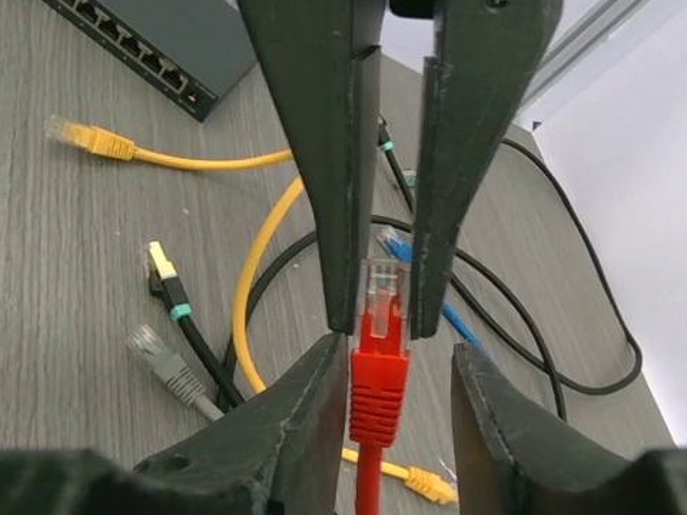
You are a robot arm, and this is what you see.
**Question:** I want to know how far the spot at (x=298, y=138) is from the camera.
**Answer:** 5.0 inches or so.

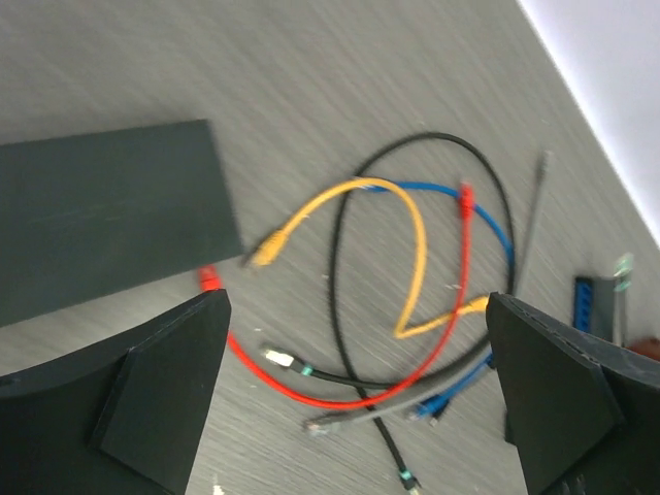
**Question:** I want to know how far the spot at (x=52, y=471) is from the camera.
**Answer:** 2.7 inches or so.

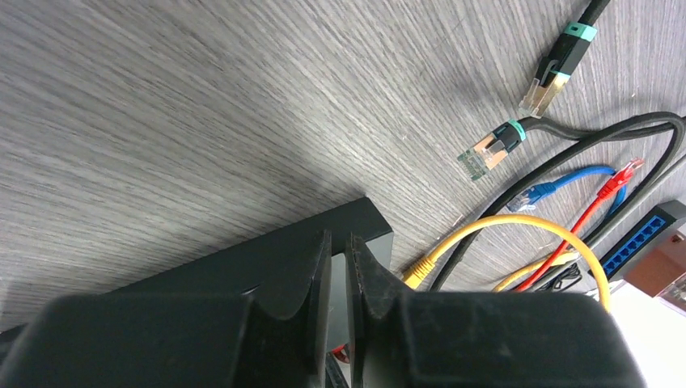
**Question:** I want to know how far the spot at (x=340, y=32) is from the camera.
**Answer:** 4.5 inches or so.

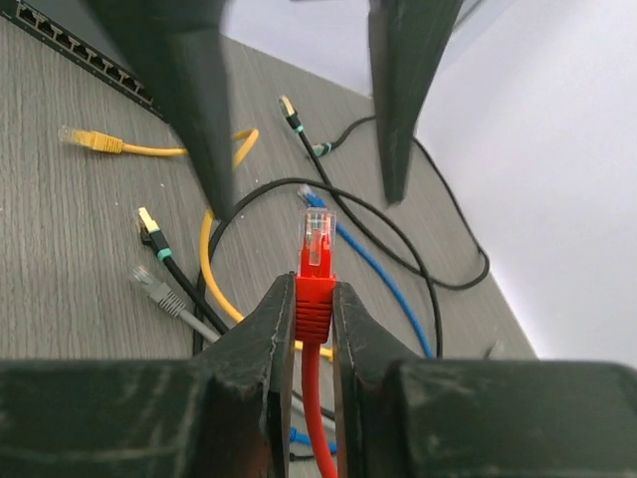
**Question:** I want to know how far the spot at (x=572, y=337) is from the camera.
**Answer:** 22.3 inches or so.

